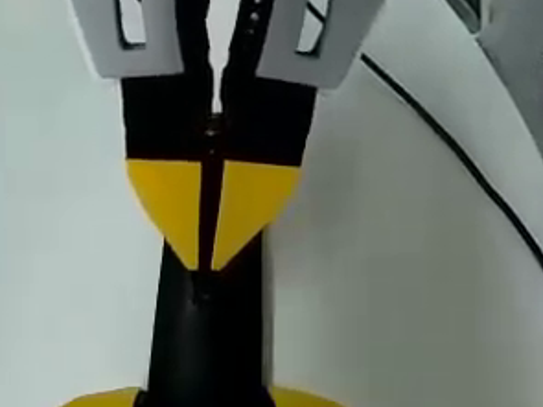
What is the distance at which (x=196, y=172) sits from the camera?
10.0 cm

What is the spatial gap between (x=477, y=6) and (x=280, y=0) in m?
1.418

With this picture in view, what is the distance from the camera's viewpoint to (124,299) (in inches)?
5.65

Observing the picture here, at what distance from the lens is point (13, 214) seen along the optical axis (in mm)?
155

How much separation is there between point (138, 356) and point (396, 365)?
101 millimetres

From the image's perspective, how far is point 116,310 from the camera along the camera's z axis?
0.141 metres

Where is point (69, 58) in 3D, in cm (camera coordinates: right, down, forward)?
(-13.4, -9.9, 22.5)

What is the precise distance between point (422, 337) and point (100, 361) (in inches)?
5.10

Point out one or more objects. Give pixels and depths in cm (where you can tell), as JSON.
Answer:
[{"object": "slim black remote control", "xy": [203, 360], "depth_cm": 12.5}, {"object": "black cable", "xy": [483, 185]}]

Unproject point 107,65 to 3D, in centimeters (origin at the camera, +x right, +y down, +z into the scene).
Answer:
(-3.7, -3.2, 8.1)

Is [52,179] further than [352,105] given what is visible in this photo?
No

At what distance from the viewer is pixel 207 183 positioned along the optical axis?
10.6 centimetres

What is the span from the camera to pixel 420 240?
0.573ft

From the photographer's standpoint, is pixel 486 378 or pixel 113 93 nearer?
pixel 486 378

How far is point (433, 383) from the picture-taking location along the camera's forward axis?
0.139 m

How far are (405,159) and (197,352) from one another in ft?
0.472

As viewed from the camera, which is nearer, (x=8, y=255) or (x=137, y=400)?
(x=137, y=400)

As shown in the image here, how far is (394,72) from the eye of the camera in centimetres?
24.4
